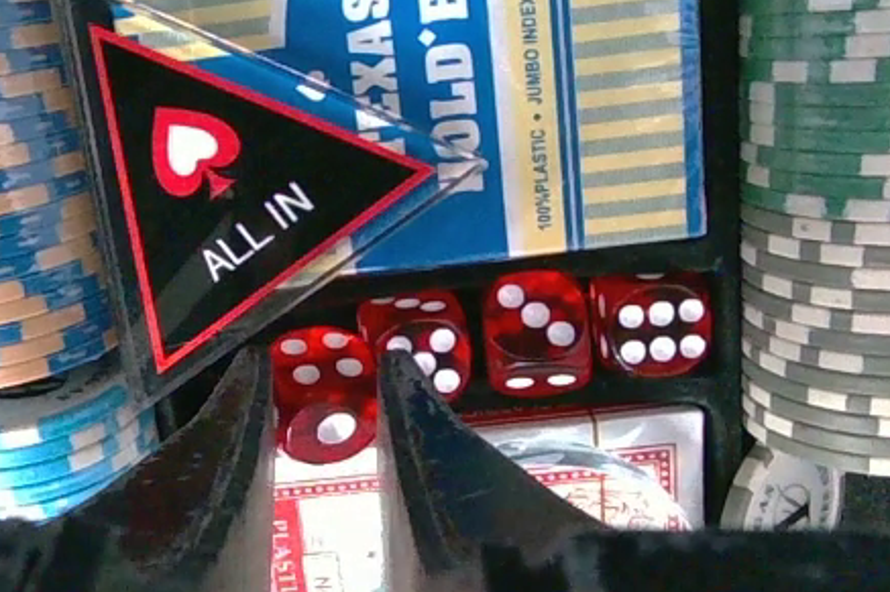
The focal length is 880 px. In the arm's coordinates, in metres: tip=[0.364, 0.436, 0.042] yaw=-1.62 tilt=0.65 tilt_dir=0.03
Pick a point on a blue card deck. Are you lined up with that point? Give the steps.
Blue card deck: at (571, 17)
Where the gripper would land, going straight down: (326, 366)
Offset right in the image ≈ 0.038 m
Offset up in the image ≈ 0.057 m
Image right, in the arm's axes = (cos(yaw), sin(yaw)) = (cos(-1.62), sin(-1.62)) = (-0.049, -0.999)
Image up, in the arm's axes = (-sin(yaw), cos(yaw)) = (0.999, -0.049)
Move = offset right × image right + offset up × image up = 0.038 × (-0.049, -0.999) + 0.057 × (0.999, -0.049) = (0.055, -0.041) m
Goal = tip + move = (0.364, 0.436) + (0.055, -0.041) = (0.419, 0.395) m
Distance to move = √(0.055² + (-0.041)²) = 0.069 m
Lined up (within 0.02 m)? 0.069 ≥ 0.02, so no
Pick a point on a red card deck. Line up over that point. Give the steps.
Red card deck: at (326, 586)
Where the gripper would land, going straight down: (326, 366)
Offset right in the image ≈ -0.001 m
Offset up in the image ≈ -0.047 m
Image right, in the arm's axes = (cos(yaw), sin(yaw)) = (cos(-1.62), sin(-1.62)) = (-0.049, -0.999)
Image up, in the arm's axes = (-sin(yaw), cos(yaw)) = (0.999, -0.049)
Move = offset right × image right + offset up × image up = -0.001 × (-0.049, -0.999) + (-0.047) × (0.999, -0.049) = (-0.047, 0.003) m
Goal = tip + move = (0.364, 0.436) + (-0.047, 0.003) = (0.317, 0.439) m
Distance to move = √((-0.047)² + 0.003²) = 0.047 m
Lined up before moving (within 0.02 m)? 0.047 ≥ 0.02, so no
